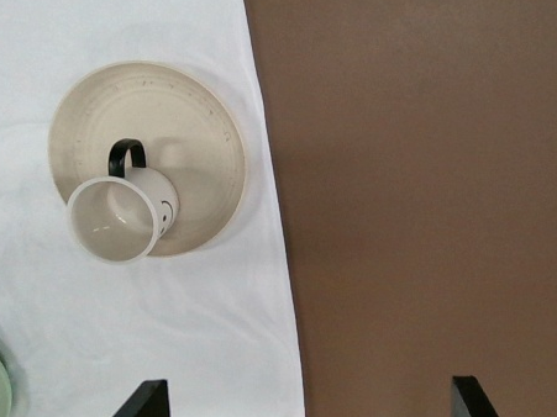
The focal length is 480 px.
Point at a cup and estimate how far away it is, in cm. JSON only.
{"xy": [121, 211], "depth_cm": 57.2}
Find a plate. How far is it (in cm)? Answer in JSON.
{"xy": [143, 100], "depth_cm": 54.1}
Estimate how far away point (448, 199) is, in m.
0.58
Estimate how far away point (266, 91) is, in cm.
54.7
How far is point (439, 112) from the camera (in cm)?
55.2
